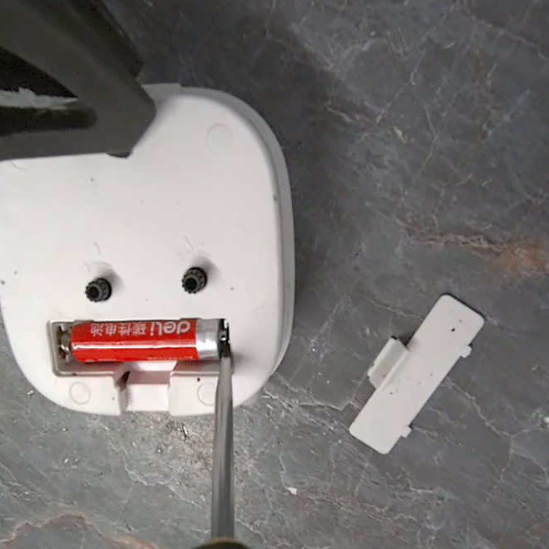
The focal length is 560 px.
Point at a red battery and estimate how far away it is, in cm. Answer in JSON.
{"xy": [95, 342], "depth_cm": 18.1}
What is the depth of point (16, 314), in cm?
17.9
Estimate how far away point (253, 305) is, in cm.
17.4
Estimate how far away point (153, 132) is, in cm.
15.8
